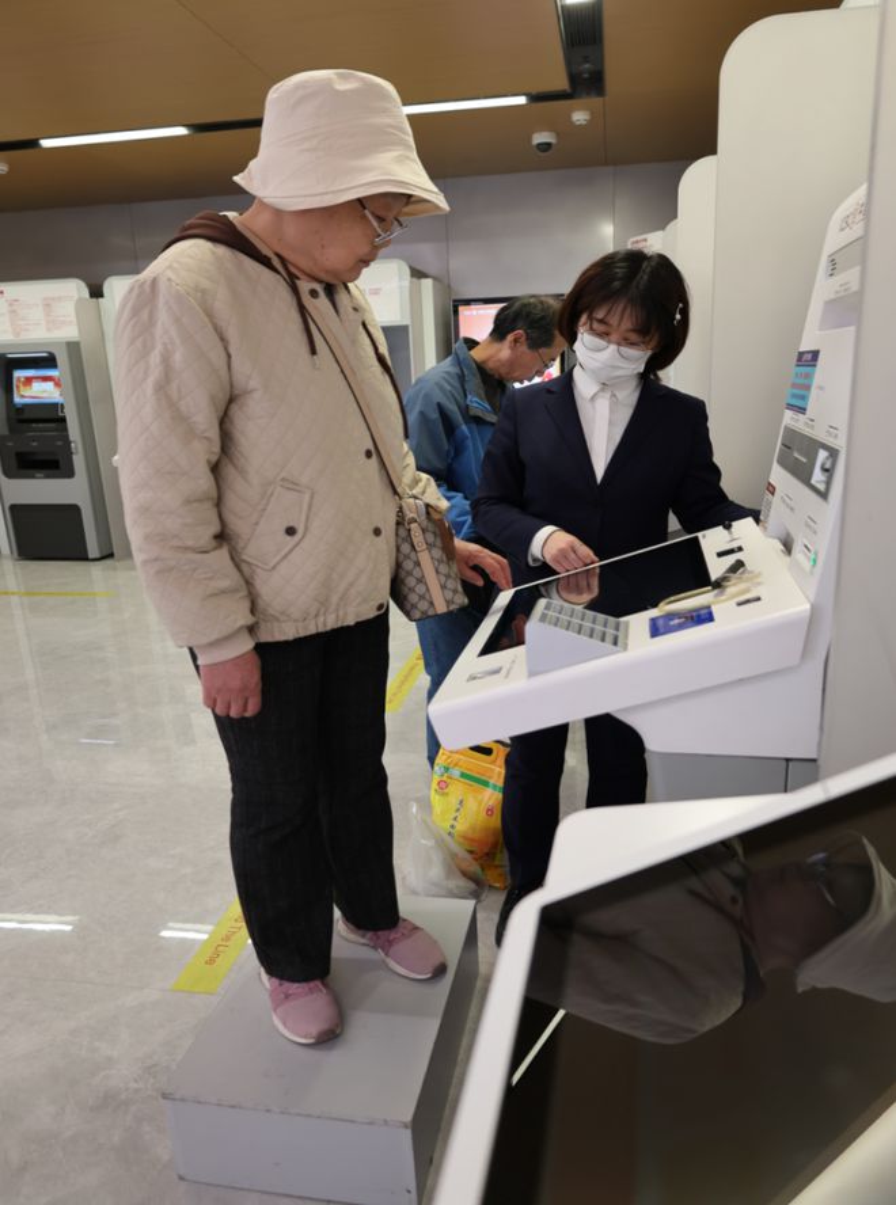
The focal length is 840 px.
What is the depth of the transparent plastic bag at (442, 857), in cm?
226.0
